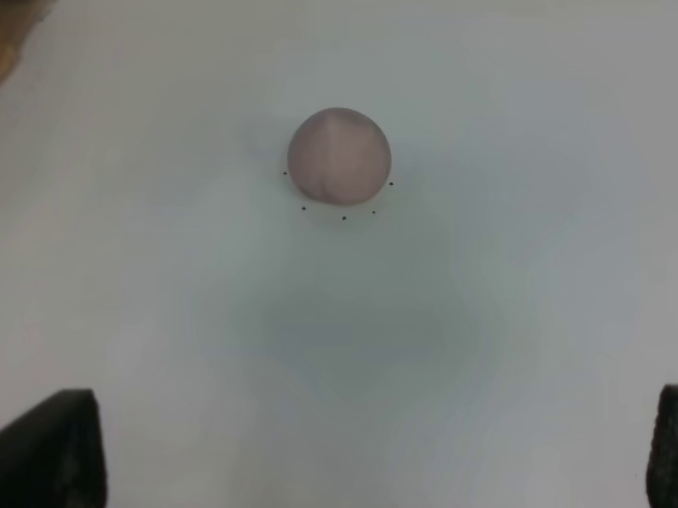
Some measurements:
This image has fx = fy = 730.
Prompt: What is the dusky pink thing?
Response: It looks like a smooth, round ball or fruit, but it's hard to be sure which.

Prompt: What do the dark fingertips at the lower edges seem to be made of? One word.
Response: Rubber

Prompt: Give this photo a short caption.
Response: Round object on a pale surface

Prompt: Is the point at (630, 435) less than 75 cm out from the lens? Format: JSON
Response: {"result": true}

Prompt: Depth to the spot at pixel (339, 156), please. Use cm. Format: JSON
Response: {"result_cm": 47.2}

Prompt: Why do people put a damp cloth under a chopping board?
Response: To stop it slipping

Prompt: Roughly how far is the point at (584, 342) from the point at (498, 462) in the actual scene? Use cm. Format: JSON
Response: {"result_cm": 9.8}

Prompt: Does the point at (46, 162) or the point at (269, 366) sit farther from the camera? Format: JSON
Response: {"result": "point at (46, 162)"}

